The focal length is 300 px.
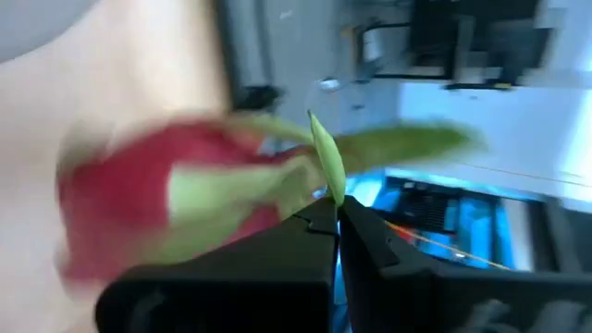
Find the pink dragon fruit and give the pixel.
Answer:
(121, 213)

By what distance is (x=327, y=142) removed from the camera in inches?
4.51

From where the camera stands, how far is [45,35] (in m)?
0.187

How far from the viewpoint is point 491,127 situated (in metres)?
3.196

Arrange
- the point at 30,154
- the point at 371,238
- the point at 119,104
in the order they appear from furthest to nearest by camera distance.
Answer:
the point at 119,104 > the point at 30,154 > the point at 371,238

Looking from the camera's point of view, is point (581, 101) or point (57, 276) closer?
point (57, 276)

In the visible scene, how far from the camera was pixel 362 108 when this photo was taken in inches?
118.10

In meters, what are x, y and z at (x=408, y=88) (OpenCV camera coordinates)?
(1.392, -0.945, 3.624)

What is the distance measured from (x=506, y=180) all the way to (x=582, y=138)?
691 mm

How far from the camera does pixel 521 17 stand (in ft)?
7.324

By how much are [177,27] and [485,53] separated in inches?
117.16

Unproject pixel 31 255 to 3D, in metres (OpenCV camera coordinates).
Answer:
(-0.181, 0.062, 0.204)

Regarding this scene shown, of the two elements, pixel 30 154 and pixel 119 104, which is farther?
pixel 119 104

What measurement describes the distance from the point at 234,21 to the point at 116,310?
35.1cm

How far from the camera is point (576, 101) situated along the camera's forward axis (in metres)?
2.645

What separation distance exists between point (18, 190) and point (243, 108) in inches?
9.12

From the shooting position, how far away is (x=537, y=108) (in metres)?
2.847

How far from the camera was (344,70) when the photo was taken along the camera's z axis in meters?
2.519
